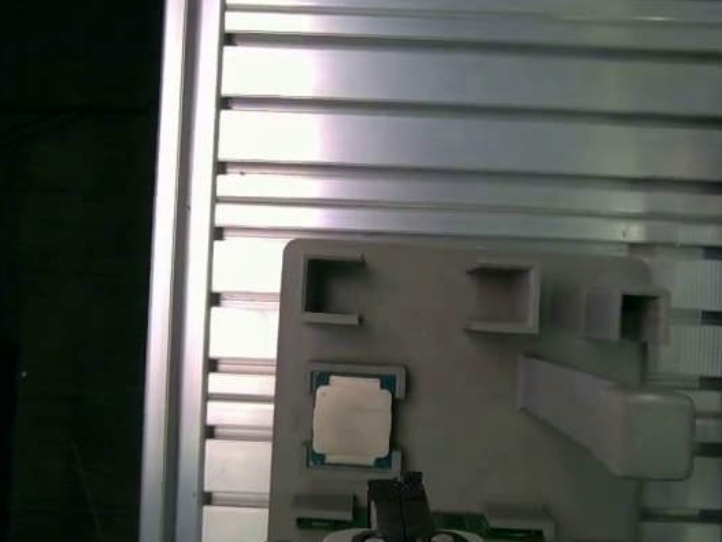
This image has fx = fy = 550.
If I'm looking through this camera, how far away is point (103, 342)? (in metres) Digits only.

1.165

Can you see whether the cpu at (350, 417) or point (33, 73) is farther from the camera?

point (33, 73)

What's the distance from my viewpoint to the matt block at (477, 395)? (in metres) Digits only.

0.316

For the log: distance between point (103, 342) and the cpu at (350, 417)? (in metres) Digits only.

1.026

For this image, determine the depth of point (454, 527). (in metres) Digits only.

0.296

Please report the distance between the lens and point (343, 143). (in metres) Digits only.

0.333

